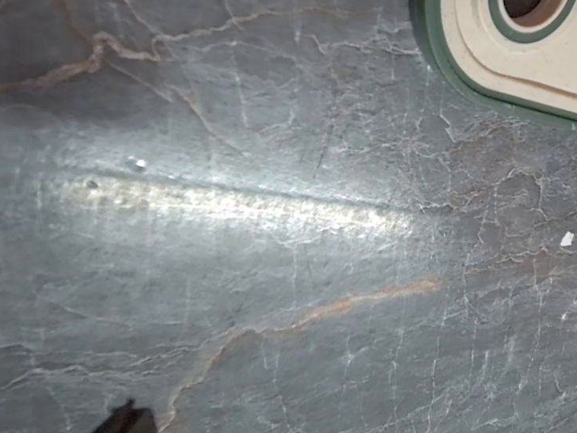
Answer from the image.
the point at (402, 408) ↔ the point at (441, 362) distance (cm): 2.5
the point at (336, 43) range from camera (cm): 14.5
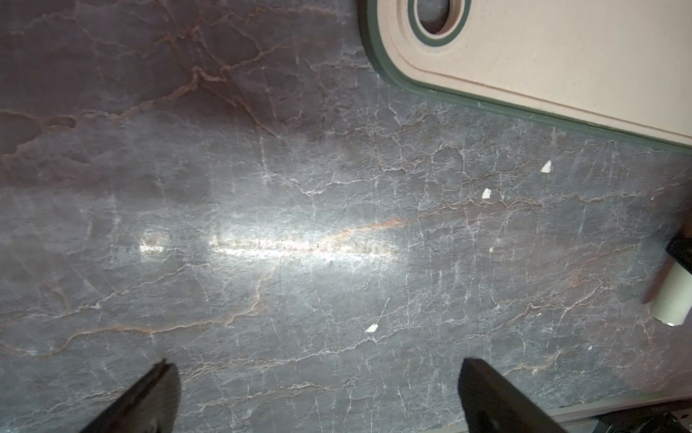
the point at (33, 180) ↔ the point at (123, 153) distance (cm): 3.8
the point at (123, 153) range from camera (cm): 12.5
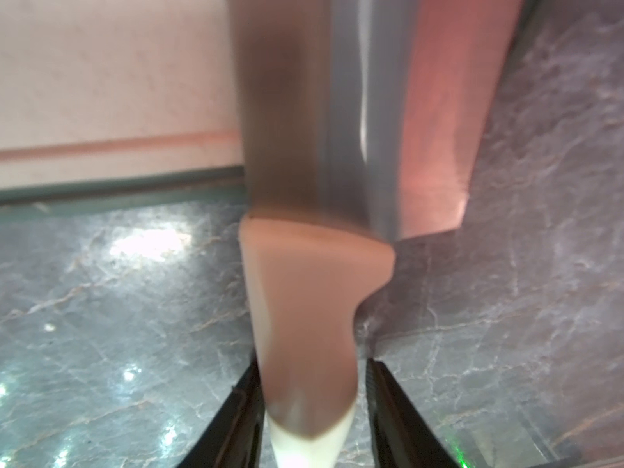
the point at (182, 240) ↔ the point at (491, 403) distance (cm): 16.4
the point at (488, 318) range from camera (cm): 10.0
